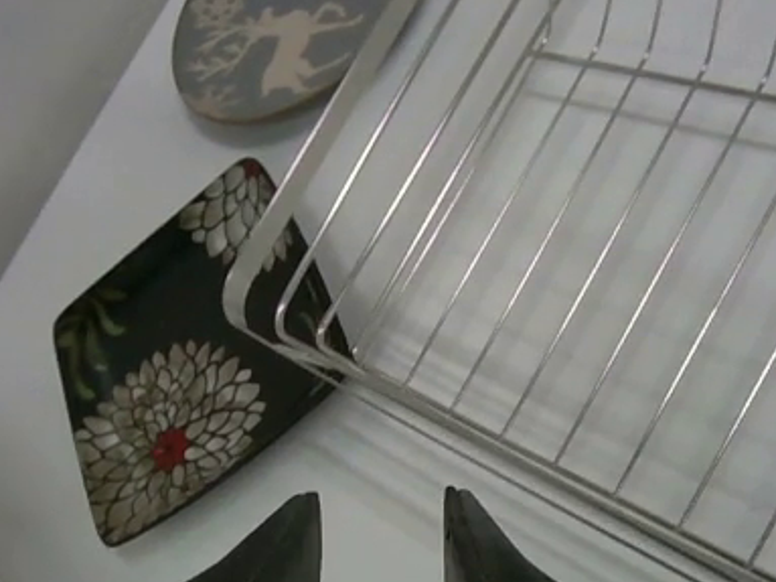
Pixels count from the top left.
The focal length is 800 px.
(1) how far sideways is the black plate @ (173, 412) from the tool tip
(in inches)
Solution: left 5.5 inches
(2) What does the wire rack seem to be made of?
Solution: Shiny, silvery metal.
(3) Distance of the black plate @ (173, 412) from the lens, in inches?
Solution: approx. 19.4 inches
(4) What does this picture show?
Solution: It shows a wire rack, a dark floral plate and a rounded item with a deer design on a white surface, seen from above a gripper.
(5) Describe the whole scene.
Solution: A wire rack or basket stands on a white surface, partly covering the corner of a dark plate decorated with large pale flowers. Above the plate is part of a rounded grey item with a light deer design. The dark tips of a gripper show at the bottom edge.
